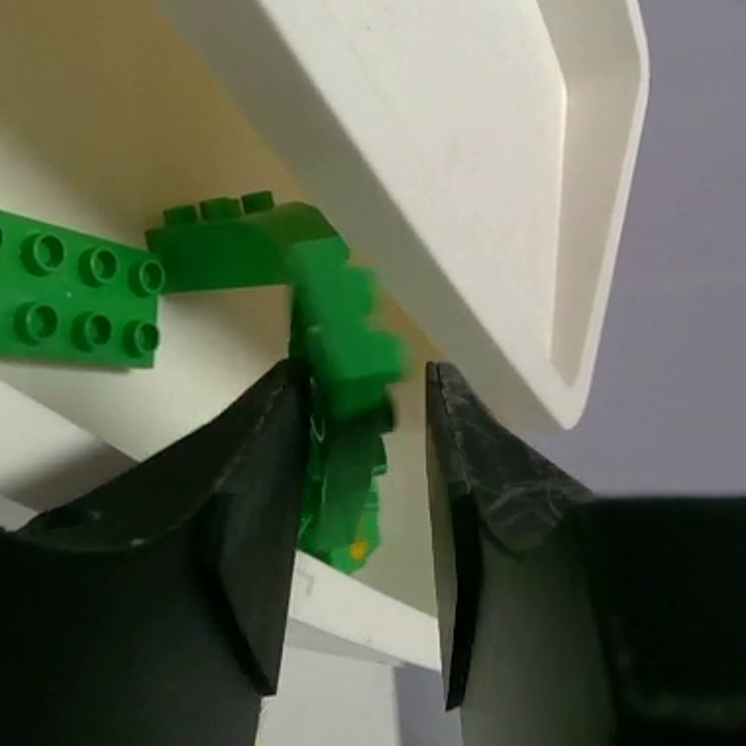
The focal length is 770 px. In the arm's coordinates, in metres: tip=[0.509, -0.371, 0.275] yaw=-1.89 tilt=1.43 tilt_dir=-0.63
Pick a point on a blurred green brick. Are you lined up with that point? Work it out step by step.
Blurred green brick: pixel (352, 330)
Going straight down, the gripper lands at: (46, 410)
Offset right in the picture ~ -0.012 m, after correcting for the viewing angle (in raw pixels, the point is right of the landing spot)
Offset up in the picture ~ 0.007 m
Picture right, in the arm's axes = (cos(yaw), sin(yaw)) = (cos(-1.89), sin(-1.89)) = (-0.314, -0.949)
Picture up, in the arm's axes = (-sin(yaw), cos(yaw)) = (0.949, -0.314)
Move = offset right * picture right + offset up * picture up = -0.012 * (-0.314, -0.949) + 0.007 * (0.949, -0.314) = (0.010, 0.009) m
New position = tip + move = (0.509, -0.371) + (0.010, 0.009) = (0.519, -0.362) m
Length of the move = sqrt(0.010**2 + 0.009**2) = 0.013 m
Lined up (within 0.02 m)? 0.013 < 0.02, so yes
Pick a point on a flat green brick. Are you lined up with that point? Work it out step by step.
Flat green brick: pixel (38, 285)
Going straight down, the gripper lands at: (46, 410)
Offset right in the picture ~ -0.017 m
Offset up in the picture ~ 0.025 m
Picture right, in the arm's axes = (cos(yaw), sin(yaw)) = (cos(-1.89), sin(-1.89)) = (-0.314, -0.949)
Picture up, in the arm's axes = (-sin(yaw), cos(yaw)) = (0.949, -0.314)
Move = offset right * picture right + offset up * picture up = -0.017 * (-0.314, -0.949) + 0.025 * (0.949, -0.314) = (0.029, 0.008) m
New position = tip + move = (0.509, -0.371) + (0.029, 0.008) = (0.538, -0.363) m
Length of the move = sqrt(0.029**2 + 0.008**2) = 0.030 m
Lined up (within 0.02 m)? 0.030 >= 0.02, so no
